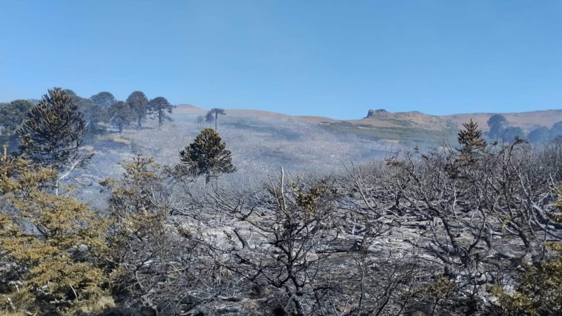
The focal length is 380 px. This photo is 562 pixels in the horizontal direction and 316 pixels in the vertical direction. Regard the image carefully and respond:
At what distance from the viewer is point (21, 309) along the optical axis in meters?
9.09

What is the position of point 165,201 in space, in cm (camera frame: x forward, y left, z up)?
(1516, 466, -174)

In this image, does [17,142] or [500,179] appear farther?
[17,142]

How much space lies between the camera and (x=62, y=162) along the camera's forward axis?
73.2 feet

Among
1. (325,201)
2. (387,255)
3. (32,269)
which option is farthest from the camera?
(387,255)

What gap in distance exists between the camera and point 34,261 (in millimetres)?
8578

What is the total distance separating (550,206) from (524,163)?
1744 millimetres

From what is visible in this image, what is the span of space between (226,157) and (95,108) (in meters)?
47.3

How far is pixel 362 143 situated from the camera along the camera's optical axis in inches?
2778

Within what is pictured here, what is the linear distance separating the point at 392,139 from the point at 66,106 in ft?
205

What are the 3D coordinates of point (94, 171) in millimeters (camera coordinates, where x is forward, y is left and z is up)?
(40469, 20136, -1508)

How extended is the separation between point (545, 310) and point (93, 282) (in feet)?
28.3

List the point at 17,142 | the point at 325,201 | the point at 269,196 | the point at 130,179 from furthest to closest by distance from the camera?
the point at 17,142, the point at 269,196, the point at 130,179, the point at 325,201

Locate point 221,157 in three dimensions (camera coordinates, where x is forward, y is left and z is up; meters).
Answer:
(25.67, 4.07, 0.02)

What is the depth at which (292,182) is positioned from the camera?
4859 mm

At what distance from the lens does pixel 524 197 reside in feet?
36.1

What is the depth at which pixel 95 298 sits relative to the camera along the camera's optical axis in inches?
358

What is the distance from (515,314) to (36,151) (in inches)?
974

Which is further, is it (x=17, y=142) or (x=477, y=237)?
(x=17, y=142)

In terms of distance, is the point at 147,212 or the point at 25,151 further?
the point at 25,151

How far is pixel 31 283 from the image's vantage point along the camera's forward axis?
30.7 feet

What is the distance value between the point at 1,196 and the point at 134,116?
6183 cm

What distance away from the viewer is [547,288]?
438cm
